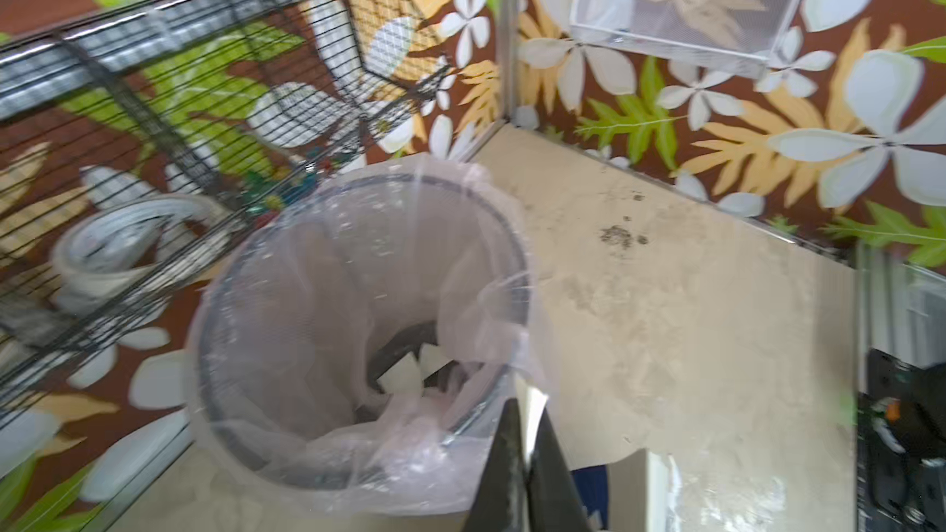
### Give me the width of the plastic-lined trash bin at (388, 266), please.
24 cm.

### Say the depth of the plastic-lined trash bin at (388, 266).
39 cm.

